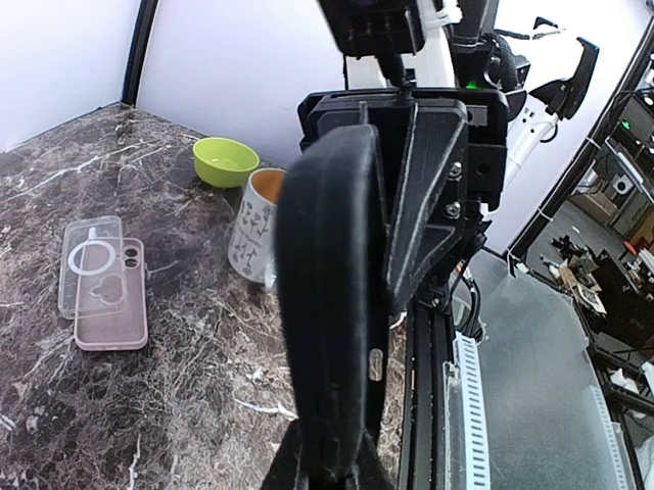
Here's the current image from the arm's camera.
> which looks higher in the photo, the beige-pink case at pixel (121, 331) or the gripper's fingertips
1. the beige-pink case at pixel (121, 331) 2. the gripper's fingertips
1. the beige-pink case at pixel (121, 331)
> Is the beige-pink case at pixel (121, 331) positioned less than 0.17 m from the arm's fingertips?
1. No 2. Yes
1. No
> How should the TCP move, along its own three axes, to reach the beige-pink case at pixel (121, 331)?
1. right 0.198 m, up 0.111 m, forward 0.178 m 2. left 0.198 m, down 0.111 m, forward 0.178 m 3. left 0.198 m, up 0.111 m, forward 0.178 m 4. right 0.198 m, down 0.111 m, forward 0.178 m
2. left 0.198 m, down 0.111 m, forward 0.178 m
